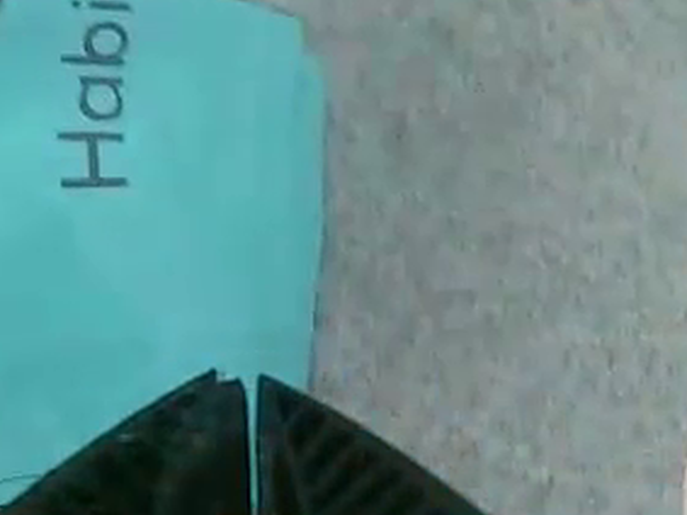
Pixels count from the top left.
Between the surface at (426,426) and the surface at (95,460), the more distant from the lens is the surface at (426,426).
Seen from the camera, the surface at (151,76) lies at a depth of 12.2 in.
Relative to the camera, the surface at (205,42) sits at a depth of 12.5 in.
